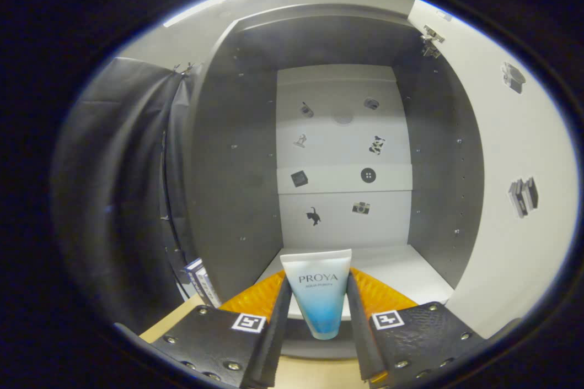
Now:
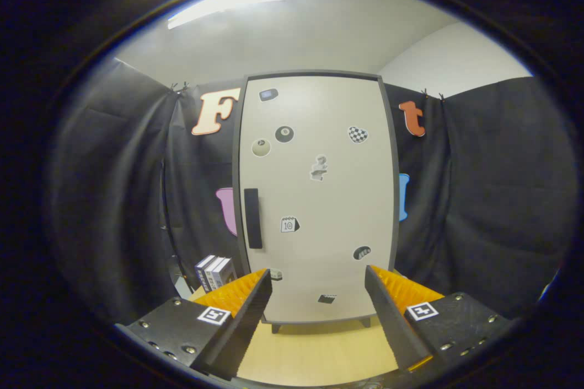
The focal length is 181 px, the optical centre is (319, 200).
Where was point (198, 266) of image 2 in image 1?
[188, 269]
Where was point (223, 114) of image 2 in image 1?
hidden
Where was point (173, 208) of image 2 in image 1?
[175, 196]
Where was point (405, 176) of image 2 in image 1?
hidden
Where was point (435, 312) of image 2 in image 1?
on the gripper
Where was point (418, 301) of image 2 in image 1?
on the gripper
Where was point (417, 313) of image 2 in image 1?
on the gripper
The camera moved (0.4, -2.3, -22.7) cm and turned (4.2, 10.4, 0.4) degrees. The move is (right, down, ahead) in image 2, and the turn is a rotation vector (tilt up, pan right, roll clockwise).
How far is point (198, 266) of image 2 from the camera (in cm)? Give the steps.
Match in image 1: (188, 269)
Lens distortion: too large to triangulate
Estimated depth ≈ 53.4 cm
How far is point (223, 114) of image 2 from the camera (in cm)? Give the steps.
Match in image 1: hidden, so can't triangulate
Estimated depth ≈ 75.6 cm
